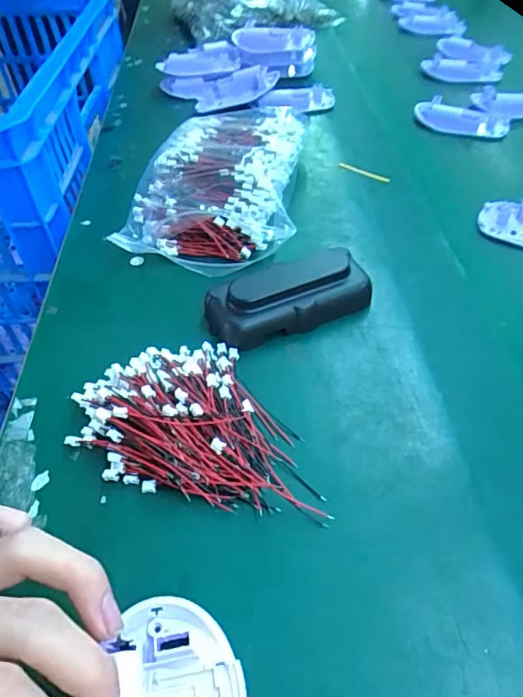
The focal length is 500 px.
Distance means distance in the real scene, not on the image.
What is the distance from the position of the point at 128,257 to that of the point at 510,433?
11.26 inches

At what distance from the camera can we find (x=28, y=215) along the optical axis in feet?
1.45

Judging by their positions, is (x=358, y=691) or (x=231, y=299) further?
(x=231, y=299)

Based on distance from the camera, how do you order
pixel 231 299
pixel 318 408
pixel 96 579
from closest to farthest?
pixel 96 579 < pixel 318 408 < pixel 231 299

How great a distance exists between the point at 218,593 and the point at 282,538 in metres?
0.04

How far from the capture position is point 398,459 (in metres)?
0.26

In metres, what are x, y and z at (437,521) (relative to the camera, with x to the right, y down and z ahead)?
(0.083, 0.082, 0.235)

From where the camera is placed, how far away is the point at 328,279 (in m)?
0.32

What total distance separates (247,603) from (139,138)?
0.45 m

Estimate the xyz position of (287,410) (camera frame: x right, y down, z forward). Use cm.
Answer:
(1.5, 3.5, 27.9)

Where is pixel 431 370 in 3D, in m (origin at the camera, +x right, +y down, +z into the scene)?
(0.102, 0.013, 0.296)

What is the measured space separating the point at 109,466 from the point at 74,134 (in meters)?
0.41

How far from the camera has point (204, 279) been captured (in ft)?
1.18

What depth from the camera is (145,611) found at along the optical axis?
0.21 metres

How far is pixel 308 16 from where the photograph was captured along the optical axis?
668 millimetres

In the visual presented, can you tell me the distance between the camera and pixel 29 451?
0.897 feet

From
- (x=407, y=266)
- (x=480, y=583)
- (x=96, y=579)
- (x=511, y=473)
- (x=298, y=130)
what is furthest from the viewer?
(x=298, y=130)

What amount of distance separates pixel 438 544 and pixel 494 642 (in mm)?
42

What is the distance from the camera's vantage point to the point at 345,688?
0.20 meters

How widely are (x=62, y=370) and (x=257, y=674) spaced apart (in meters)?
0.20

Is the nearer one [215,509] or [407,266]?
[215,509]

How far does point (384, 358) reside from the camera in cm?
30.3

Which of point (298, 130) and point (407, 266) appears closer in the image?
point (407, 266)
